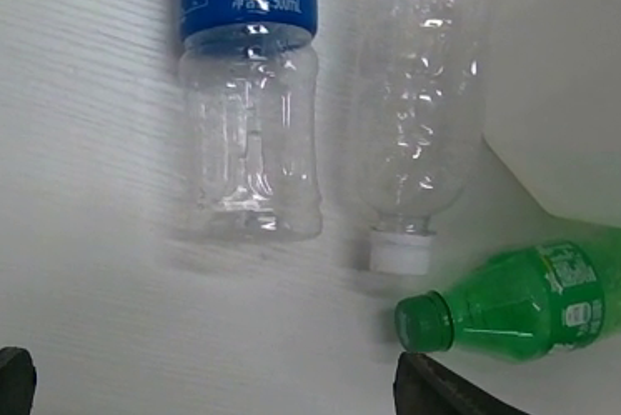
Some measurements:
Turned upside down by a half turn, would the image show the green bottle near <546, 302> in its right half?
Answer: No.
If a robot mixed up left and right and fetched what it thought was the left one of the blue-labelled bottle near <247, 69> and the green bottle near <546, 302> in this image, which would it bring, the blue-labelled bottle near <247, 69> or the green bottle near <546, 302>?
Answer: The green bottle.
